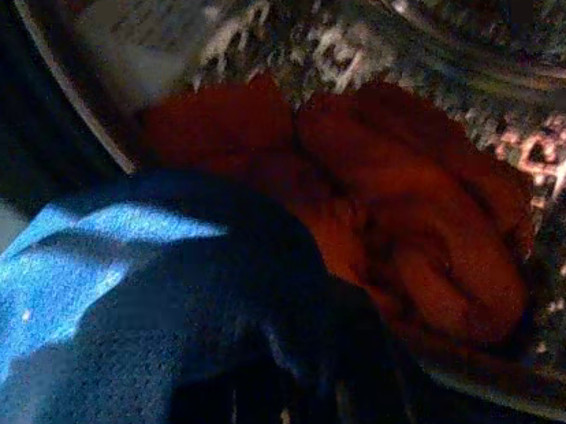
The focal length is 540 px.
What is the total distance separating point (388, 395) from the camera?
7.5 centimetres

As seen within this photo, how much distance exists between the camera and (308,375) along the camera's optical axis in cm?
7.7

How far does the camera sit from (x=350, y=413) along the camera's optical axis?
73mm

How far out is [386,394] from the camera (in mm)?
75

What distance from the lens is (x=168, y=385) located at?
0.07 metres

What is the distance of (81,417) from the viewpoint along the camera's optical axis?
0.212 feet

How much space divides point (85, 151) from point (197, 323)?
15.7 cm

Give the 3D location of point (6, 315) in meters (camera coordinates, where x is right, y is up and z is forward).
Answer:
(-0.046, -0.017, 0.085)

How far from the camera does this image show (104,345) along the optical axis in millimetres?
69

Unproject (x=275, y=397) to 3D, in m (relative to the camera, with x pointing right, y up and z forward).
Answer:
(-0.001, -0.026, 0.074)

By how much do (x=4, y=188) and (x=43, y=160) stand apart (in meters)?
0.02

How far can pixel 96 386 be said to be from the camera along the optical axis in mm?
66

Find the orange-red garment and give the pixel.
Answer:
(386,200)
